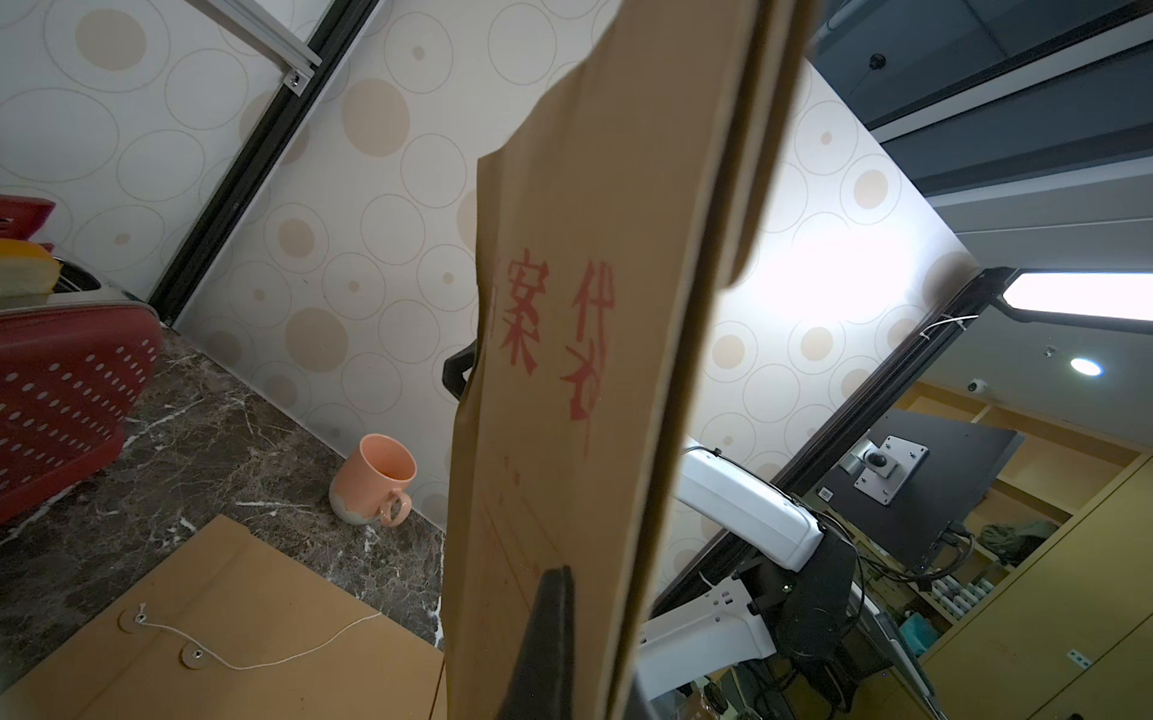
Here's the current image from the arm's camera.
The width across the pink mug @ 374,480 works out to 11 cm.
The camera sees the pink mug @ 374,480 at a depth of 55 cm.
